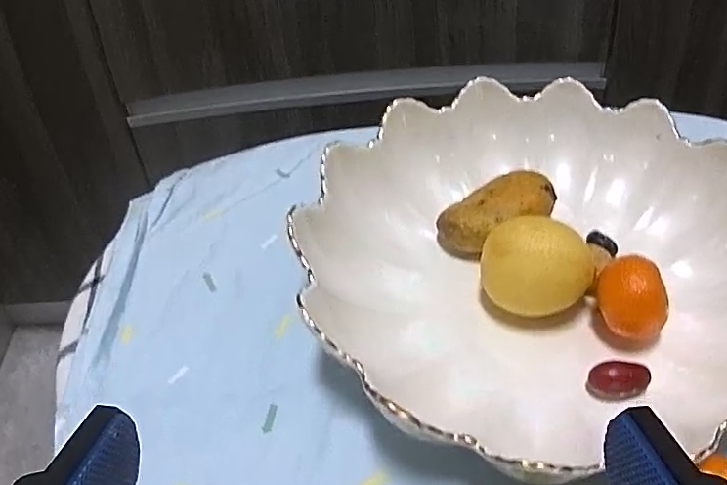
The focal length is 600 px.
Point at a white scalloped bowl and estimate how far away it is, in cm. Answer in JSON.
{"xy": [379, 265], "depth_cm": 35.2}
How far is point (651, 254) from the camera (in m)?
0.356
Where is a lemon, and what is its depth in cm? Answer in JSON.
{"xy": [537, 267], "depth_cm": 30.0}
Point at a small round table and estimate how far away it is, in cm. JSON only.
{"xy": [203, 363], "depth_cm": 32.4}
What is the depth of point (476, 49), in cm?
64.0
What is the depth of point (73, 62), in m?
0.619
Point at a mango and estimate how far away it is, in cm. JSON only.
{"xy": [496, 211], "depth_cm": 34.6}
